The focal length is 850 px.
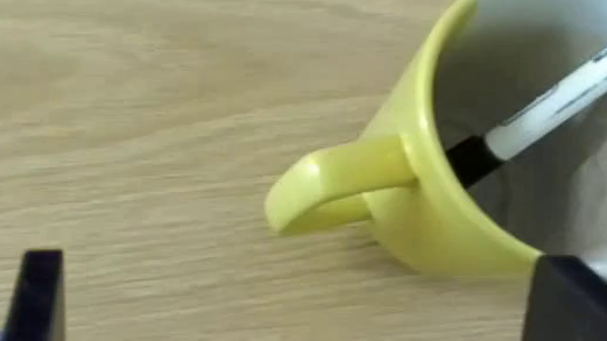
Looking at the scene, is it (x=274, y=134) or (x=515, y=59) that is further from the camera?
(x=274, y=134)

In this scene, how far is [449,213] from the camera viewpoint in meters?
0.273

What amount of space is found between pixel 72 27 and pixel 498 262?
0.622ft

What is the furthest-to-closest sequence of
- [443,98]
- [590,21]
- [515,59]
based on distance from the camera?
[443,98] > [515,59] > [590,21]

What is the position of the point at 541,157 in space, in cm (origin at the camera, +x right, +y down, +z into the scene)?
(9.2, -0.5, 36.6)

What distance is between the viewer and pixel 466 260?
295mm

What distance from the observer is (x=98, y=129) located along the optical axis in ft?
1.111

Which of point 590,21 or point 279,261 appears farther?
point 279,261

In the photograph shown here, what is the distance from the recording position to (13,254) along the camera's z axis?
315mm

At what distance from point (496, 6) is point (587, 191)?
3.37 inches

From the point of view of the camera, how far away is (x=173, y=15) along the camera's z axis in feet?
1.188

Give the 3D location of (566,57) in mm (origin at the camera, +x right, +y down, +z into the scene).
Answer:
(91, -40, 326)

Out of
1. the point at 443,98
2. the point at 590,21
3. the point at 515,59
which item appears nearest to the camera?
the point at 590,21

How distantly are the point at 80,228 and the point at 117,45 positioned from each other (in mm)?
80

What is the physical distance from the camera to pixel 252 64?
0.368m

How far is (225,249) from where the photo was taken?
343 mm

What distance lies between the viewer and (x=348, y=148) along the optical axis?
10.75 inches

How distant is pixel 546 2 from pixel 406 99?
6.2 centimetres

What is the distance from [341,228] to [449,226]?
87mm

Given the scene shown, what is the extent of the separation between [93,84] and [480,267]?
16.4cm

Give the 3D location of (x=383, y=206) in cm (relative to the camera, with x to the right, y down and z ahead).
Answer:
(2.7, 1.3, 31.3)

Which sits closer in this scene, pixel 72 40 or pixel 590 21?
pixel 590 21

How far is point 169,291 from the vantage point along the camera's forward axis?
33.1 centimetres
